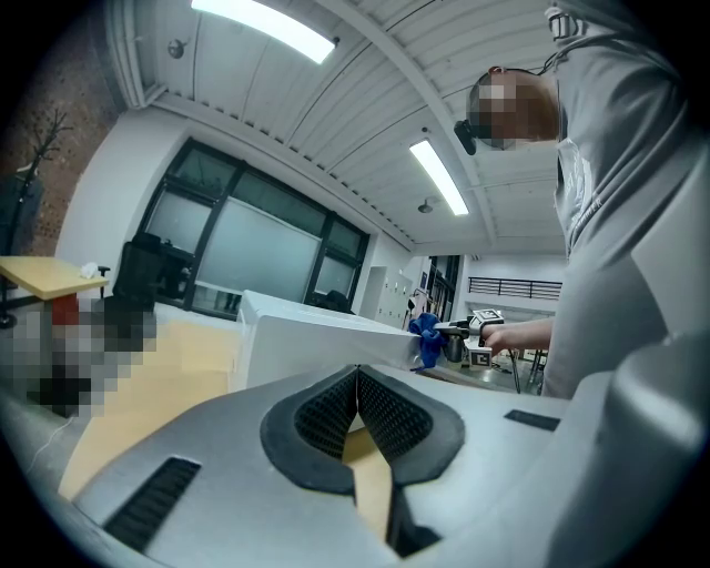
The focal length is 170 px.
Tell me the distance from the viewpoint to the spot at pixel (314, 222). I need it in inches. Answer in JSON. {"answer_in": 116.4}
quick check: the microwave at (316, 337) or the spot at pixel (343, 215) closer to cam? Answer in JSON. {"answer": "microwave at (316, 337)"}
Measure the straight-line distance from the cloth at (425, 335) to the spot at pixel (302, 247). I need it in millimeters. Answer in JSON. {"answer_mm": 2717}
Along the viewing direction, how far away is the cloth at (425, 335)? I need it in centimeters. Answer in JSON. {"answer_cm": 43.7}
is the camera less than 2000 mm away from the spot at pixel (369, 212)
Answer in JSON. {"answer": false}
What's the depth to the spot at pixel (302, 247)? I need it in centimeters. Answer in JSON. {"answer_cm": 278.2}
